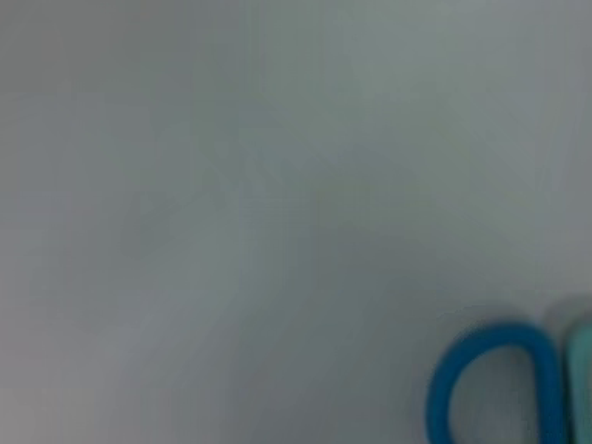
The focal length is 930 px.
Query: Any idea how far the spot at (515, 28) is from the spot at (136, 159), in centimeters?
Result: 8.1 cm.
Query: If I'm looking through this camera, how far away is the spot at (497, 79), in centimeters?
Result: 18.6 cm.
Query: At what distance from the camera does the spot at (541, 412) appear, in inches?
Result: 7.1 in.
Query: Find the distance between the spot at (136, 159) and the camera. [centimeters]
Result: 19.0 cm.
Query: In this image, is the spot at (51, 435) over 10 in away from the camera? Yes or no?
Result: No.
